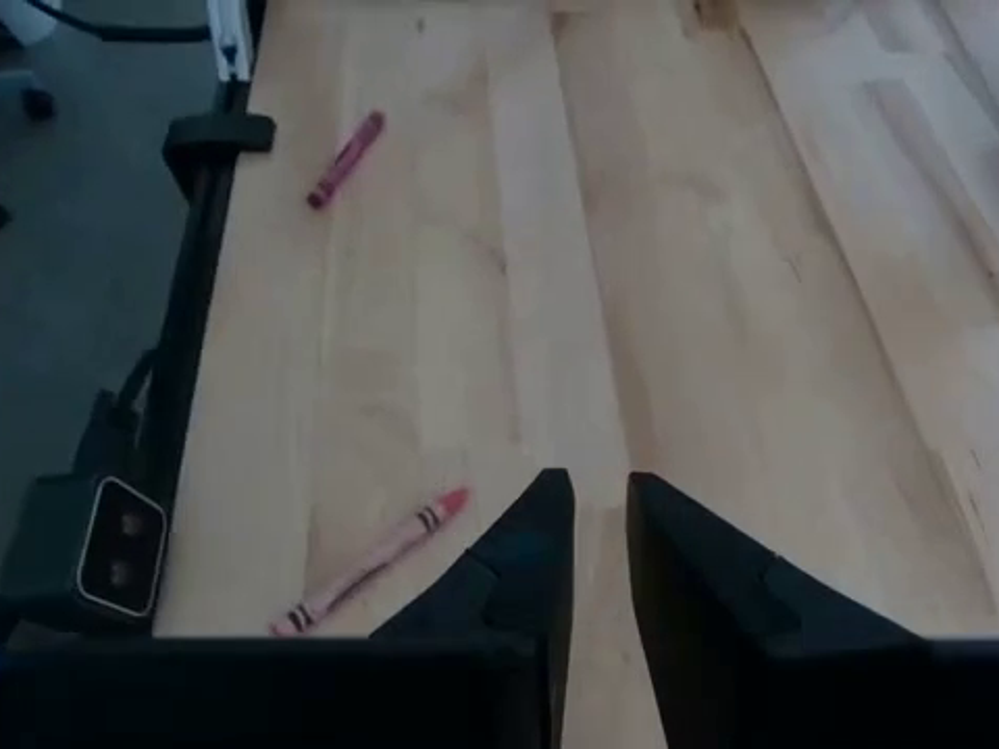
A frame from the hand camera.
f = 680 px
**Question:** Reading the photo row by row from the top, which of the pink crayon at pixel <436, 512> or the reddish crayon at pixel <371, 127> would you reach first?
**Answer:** The reddish crayon.

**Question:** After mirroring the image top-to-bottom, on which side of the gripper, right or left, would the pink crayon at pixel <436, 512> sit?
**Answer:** Left.

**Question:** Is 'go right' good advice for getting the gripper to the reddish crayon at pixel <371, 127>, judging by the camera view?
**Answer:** No.

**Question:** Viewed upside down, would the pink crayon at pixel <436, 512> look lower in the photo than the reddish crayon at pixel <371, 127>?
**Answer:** No.

